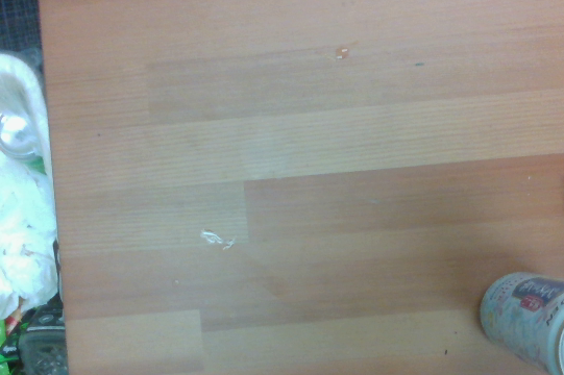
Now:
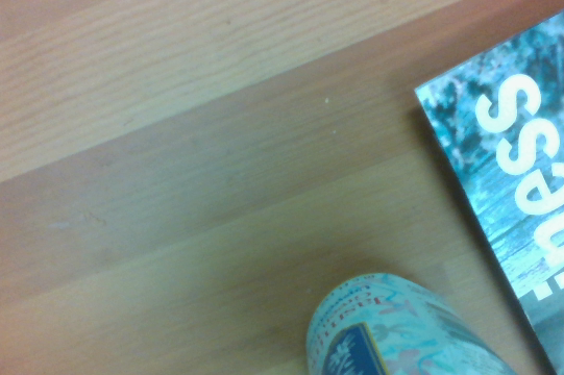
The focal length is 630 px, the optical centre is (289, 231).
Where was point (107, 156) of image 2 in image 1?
[407, 174]
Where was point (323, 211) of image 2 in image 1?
[510, 234]
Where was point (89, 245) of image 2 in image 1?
[383, 215]
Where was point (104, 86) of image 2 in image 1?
[417, 139]
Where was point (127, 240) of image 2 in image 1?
[403, 218]
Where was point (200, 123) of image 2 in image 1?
[459, 170]
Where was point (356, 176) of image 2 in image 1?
[532, 221]
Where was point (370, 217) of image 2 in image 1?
[534, 244]
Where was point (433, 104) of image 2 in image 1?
out of view
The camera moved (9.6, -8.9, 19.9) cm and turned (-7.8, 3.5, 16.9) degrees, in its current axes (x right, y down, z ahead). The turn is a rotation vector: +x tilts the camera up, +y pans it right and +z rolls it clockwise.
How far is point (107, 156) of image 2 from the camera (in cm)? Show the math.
Match in image 1: (407, 174)
Lens distortion: small
Corrected for the turn = (407, 174) rotated by (7.8, -3.5, -16.9) degrees = (336, 61)
Disparity in x = 336 - 107 = 229 px
Pixels from centre = 336 - 289 = 47 px
Depth = (focal length * move right - pixels from centre * move ahead) / disparity = (630 * 9.6 - 47 * 19.9) / 229 = (6048 - 935.3) / 229 = 5112.7 / 229 = 22.3 cm
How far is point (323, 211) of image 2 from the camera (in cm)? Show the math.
Match in image 1: (510, 234)
Lens distortion: small
Corrected for the turn = (510, 234) rotated by (7.8, -3.5, -16.9) degrees = (450, 91)
Disparity in x = 450 - 323 = 127 px
Pixels from centre = 450 - 289 = 161 px
Depth = (focal length * move right - pixels from centre * move ahead) / disparity = (630 * 9.6 - 161 * 19.9) / 127 = (6048 - 3203.9) / 127 = 2844.1 / 127 = 22.4 cm
